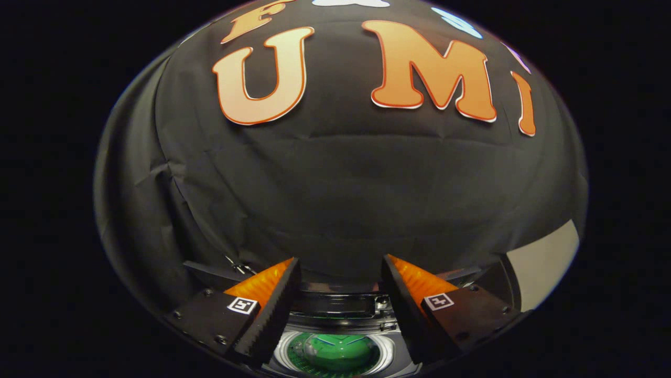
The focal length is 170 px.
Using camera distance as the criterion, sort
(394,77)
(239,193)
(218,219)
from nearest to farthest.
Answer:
(394,77), (239,193), (218,219)

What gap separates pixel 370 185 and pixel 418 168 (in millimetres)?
138

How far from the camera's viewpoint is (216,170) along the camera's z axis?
463mm

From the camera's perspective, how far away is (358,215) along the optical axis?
1.635 feet

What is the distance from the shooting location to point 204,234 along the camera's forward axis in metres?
0.538

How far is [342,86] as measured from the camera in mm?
304

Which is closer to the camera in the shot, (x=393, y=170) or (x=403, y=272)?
(x=403, y=272)

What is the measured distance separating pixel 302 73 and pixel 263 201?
1.469ft

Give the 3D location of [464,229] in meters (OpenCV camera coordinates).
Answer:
(0.475, 0.165, 0.498)

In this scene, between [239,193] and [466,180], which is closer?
[466,180]

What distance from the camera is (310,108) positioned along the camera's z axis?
341 millimetres

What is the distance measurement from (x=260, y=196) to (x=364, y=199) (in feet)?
1.070

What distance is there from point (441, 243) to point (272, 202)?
2.085 ft

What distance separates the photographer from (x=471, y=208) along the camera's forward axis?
449mm

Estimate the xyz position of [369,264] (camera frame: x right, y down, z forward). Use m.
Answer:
(0.120, 0.342, 0.632)

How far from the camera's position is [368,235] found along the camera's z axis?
0.542 meters

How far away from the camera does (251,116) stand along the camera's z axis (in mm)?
356
